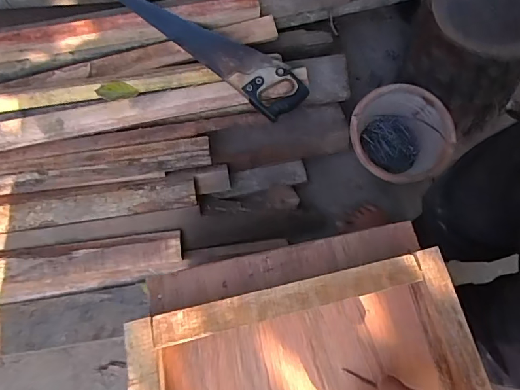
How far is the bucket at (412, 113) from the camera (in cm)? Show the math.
Edge pixels: (349, 133), (456, 133)
Actual size: about 27.9 cm
Size in the image = 456 - 349 = 107 px
Focal length: about 430 px
Distance = focal length * actual size / size in the image = 430 * 27.9 / 107 = 112.1 cm
